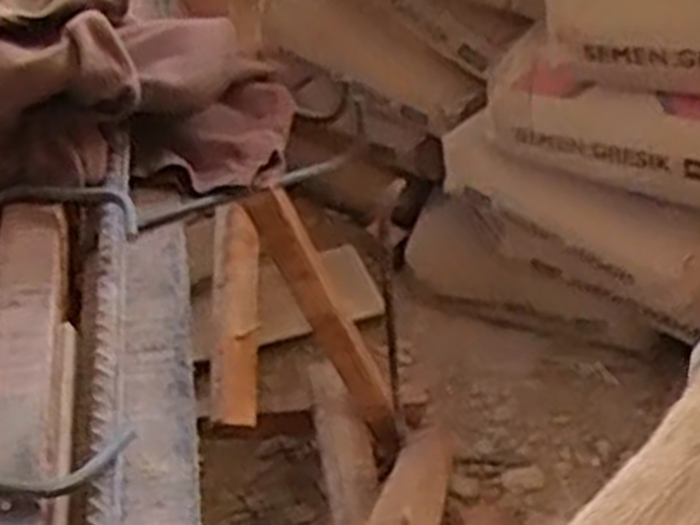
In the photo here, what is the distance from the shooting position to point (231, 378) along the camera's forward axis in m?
1.36

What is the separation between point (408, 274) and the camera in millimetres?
1652

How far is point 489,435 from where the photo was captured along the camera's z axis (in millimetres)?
1565

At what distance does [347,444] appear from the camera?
1277mm

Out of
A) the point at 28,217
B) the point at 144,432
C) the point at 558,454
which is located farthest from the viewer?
the point at 558,454

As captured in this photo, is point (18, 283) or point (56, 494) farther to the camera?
point (18, 283)

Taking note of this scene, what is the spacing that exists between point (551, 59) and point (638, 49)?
0.12m

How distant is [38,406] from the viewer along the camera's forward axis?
1.611ft

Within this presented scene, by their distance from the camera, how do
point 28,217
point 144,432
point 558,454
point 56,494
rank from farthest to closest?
point 558,454 → point 28,217 → point 144,432 → point 56,494

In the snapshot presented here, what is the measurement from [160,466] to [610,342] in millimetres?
1253

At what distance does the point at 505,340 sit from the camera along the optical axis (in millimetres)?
1682

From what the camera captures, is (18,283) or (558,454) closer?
(18,283)

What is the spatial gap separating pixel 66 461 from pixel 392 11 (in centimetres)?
107.0

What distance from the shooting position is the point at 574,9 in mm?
1267

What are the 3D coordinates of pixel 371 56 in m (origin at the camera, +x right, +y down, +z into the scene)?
(0.026, -0.281, 1.547)

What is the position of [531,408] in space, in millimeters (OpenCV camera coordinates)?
(259, 213, 1607)

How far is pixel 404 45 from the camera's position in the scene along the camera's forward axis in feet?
4.84

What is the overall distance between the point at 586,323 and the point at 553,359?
8.3 cm

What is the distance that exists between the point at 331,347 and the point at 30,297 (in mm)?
740

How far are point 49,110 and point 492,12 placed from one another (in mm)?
957

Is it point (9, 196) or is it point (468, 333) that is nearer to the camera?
point (9, 196)

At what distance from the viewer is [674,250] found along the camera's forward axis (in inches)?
54.15

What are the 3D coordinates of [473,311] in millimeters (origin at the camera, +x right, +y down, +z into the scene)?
(185, 76, 1696)
